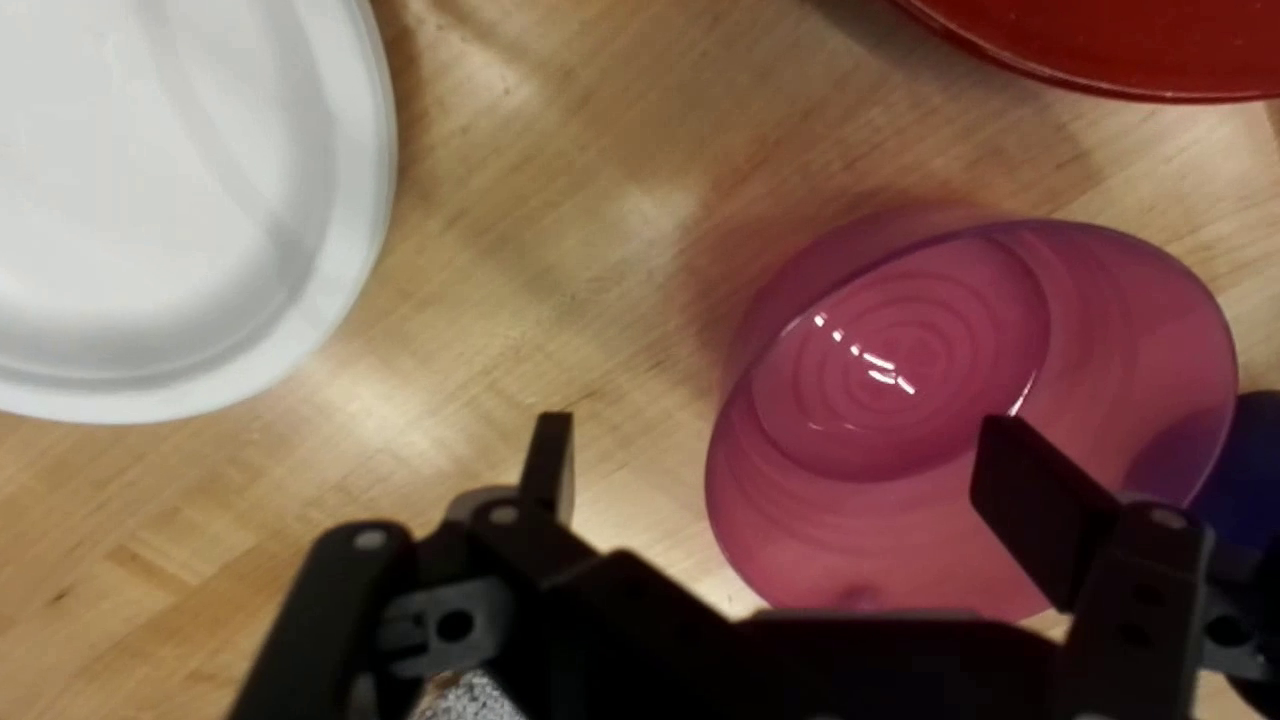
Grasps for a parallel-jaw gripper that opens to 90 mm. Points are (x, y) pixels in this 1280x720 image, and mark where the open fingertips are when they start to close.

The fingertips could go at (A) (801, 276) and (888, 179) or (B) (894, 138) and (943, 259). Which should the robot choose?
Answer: B

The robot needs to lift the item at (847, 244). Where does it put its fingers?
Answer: [[816, 177], [868, 278]]

